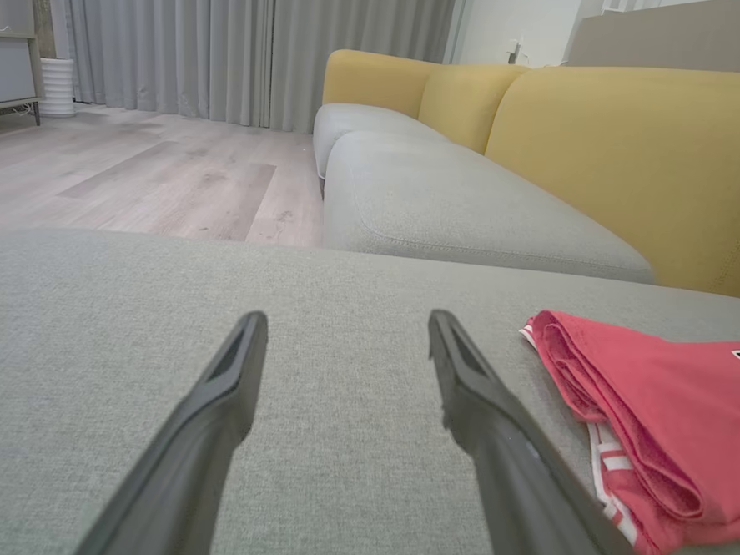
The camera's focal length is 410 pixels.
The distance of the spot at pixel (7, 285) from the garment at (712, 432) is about 48.1 centimetres.
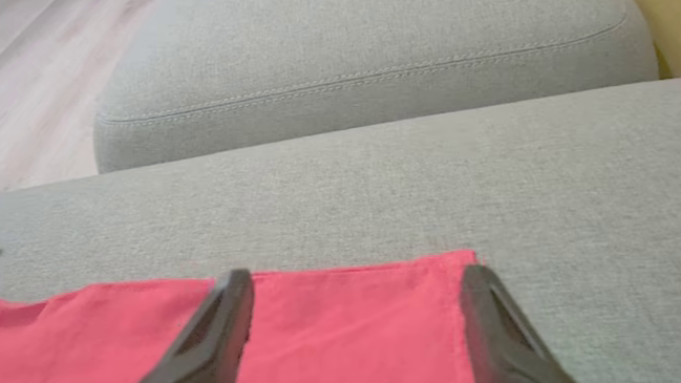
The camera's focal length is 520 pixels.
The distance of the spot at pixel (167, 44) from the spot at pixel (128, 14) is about 142.5 centimetres.
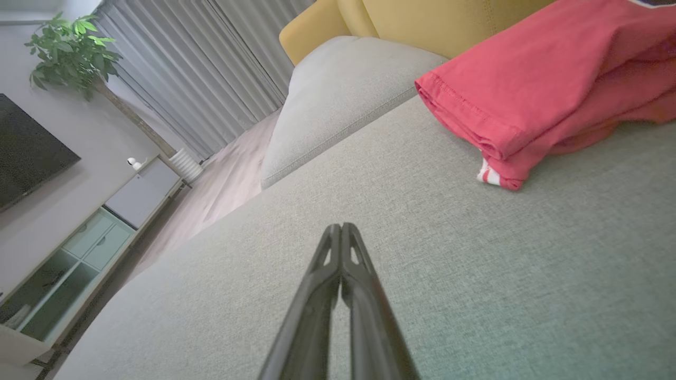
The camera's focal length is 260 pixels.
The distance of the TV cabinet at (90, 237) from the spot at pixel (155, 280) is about 202.2 centimetres.
